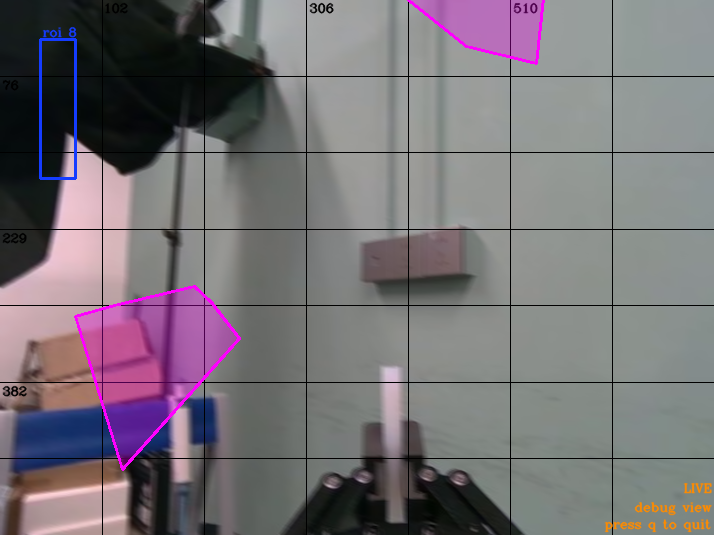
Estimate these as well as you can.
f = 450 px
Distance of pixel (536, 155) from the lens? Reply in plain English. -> 72.8 cm or so.
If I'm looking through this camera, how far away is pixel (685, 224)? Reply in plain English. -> 56.8 cm from the camera.
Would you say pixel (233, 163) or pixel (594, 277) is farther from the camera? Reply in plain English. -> It would be pixel (233, 163).
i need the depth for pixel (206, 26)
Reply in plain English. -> Around 112.0 cm.
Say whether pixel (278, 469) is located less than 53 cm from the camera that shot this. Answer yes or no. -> no
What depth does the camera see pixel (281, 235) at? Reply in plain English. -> Its depth is about 128.9 cm.
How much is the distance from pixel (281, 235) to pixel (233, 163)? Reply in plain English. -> About 43.8 cm apart.
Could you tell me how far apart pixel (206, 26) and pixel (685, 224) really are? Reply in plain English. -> Estimated: 111.2 cm.
